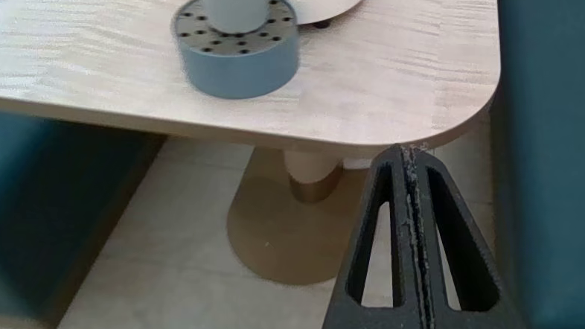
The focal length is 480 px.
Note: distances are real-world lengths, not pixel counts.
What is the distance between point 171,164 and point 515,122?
943 mm

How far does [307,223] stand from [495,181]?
0.494 meters

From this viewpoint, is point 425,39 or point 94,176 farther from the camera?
point 94,176

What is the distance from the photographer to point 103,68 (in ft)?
1.738

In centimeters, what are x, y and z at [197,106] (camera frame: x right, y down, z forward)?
(-8.9, -5.6, 48.1)

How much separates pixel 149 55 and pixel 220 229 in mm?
777

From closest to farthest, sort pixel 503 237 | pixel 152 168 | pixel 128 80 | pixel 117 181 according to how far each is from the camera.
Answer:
1. pixel 128 80
2. pixel 503 237
3. pixel 117 181
4. pixel 152 168

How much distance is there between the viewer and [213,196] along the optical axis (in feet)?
4.397

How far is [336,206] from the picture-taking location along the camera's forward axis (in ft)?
4.218

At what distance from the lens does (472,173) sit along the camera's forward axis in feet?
4.397

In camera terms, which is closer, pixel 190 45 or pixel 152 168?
pixel 190 45

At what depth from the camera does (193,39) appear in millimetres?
474

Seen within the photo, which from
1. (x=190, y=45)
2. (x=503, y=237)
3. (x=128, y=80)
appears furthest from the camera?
(x=503, y=237)

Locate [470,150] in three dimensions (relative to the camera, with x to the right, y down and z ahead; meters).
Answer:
(0.538, -0.042, 1.396)

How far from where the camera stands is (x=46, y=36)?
575 mm

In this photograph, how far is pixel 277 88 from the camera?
19.34 inches

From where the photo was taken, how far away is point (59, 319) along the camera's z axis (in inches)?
44.42

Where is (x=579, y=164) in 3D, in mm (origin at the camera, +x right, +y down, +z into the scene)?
(494, -2, 764)

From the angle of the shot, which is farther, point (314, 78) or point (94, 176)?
point (94, 176)

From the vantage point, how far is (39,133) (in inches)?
37.41

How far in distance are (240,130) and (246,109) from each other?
28 millimetres

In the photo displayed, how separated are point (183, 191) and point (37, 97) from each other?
0.862 meters

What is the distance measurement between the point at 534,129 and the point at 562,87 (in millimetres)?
144
